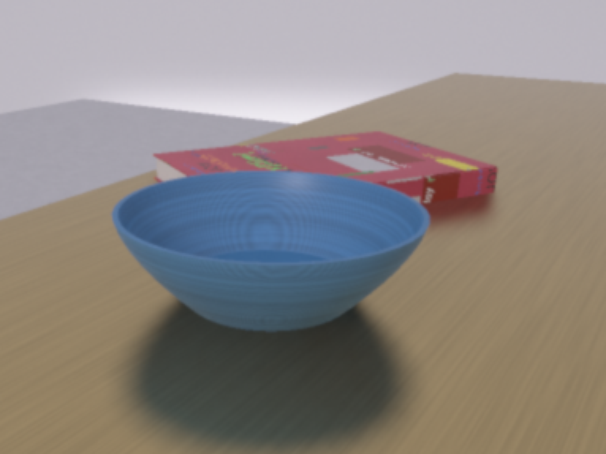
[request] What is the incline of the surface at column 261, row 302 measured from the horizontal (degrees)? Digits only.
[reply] 52
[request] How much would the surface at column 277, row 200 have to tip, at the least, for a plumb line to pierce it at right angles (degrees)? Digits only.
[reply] 57
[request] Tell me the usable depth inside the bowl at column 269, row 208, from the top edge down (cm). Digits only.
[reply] 3.1
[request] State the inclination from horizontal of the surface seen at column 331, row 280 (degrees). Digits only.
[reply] 62
